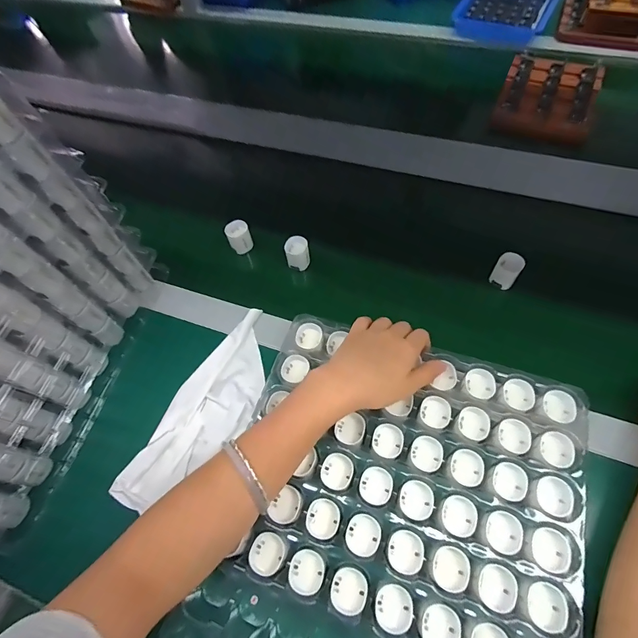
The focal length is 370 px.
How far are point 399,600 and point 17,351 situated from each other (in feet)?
1.28

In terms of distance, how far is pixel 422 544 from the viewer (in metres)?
0.30

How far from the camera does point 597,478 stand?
1.142 ft

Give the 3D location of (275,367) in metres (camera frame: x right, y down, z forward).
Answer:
(-0.045, 0.052, 0.390)

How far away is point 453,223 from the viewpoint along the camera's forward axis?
63.9 cm

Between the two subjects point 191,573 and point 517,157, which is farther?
point 517,157

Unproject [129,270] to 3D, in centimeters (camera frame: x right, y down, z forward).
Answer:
(-23.1, -5.8, 45.5)

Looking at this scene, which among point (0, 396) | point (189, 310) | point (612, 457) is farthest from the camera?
point (189, 310)

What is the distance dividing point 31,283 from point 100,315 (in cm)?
8.5

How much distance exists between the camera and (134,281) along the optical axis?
467mm

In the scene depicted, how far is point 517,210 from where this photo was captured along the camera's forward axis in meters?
0.61

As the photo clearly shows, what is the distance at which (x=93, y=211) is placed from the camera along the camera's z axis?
386 mm

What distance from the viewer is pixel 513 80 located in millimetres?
634

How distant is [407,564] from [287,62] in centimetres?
107.4

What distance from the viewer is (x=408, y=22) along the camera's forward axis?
2.710 feet

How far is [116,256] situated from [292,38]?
750mm

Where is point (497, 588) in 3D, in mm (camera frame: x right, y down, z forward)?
(143, 217, 294)

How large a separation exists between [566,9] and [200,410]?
982 mm

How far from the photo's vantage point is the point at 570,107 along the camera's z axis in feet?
1.94

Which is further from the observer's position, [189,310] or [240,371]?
[189,310]

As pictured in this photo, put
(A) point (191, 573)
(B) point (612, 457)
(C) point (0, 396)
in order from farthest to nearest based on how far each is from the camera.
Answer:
(B) point (612, 457) → (C) point (0, 396) → (A) point (191, 573)

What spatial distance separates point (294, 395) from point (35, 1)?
4.624 feet

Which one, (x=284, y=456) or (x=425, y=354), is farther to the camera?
(x=425, y=354)
